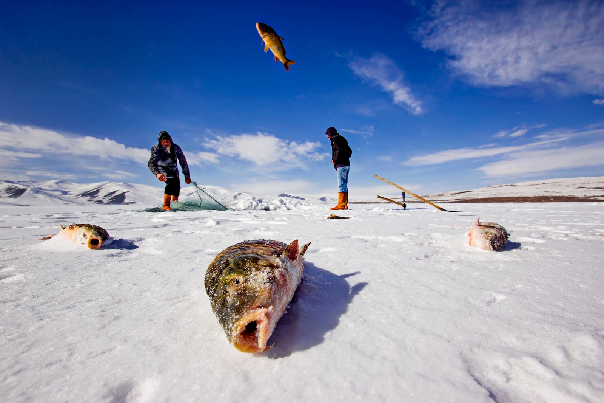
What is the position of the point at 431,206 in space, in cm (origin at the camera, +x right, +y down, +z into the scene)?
(686, 25, 1310)

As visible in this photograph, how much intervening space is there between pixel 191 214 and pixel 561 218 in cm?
877

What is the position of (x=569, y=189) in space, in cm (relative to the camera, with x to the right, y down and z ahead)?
(1888, -81, 1741)

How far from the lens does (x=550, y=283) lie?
1.75m

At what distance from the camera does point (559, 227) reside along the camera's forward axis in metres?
4.04

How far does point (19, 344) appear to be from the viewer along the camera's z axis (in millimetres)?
1062

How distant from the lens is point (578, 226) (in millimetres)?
4109

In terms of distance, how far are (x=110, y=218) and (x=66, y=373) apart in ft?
18.7

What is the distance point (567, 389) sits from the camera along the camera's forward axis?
33.4 inches

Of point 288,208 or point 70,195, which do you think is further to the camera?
point 70,195

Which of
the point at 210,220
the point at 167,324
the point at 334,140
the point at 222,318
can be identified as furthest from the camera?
the point at 334,140

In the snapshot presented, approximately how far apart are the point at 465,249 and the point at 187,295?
2.77 meters

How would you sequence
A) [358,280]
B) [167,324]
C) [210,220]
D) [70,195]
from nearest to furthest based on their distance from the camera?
[167,324]
[358,280]
[210,220]
[70,195]

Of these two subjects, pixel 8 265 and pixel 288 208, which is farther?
pixel 288 208

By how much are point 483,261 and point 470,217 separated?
4503mm

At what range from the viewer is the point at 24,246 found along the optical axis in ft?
8.57

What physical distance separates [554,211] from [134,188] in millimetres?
26378

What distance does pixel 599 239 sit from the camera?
10.2 ft

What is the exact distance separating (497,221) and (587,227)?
1.26 metres

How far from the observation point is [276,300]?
3.83 ft

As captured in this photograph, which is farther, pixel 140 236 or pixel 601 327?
pixel 140 236

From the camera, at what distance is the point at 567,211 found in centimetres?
703

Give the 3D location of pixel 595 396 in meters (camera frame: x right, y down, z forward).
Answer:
(0.98, 0.65, 0.83)
